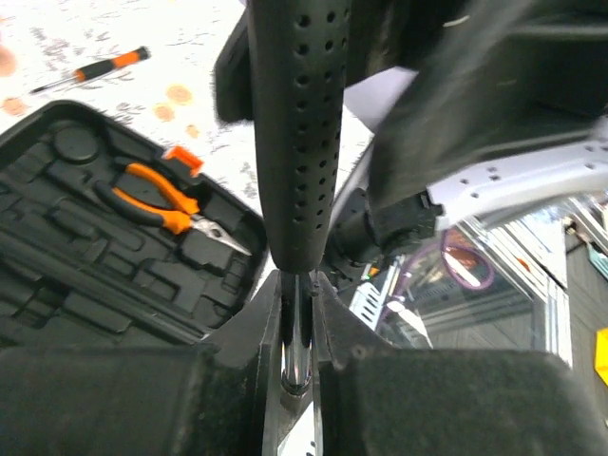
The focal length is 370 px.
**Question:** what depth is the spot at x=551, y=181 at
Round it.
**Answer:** 36 cm

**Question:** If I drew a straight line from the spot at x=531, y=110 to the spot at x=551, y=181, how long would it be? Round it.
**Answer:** 32 cm

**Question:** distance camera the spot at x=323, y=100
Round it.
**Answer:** 7 cm

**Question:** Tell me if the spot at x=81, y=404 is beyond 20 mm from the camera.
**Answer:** Yes

